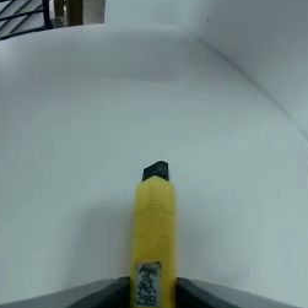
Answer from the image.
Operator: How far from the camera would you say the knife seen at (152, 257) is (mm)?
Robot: The knife seen at (152, 257) sits about 98 mm away.
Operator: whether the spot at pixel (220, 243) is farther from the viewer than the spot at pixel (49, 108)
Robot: nope
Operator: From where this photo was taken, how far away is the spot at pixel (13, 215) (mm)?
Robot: Around 117 mm.
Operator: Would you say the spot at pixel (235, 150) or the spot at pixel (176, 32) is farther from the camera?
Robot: The spot at pixel (176, 32) is the more distant one.
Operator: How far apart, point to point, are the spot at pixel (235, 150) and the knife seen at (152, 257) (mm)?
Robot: Roughly 154 mm in a straight line.
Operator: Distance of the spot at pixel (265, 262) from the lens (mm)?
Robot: 128 mm or so.
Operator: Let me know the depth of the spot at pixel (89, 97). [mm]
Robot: Close to 210 mm.
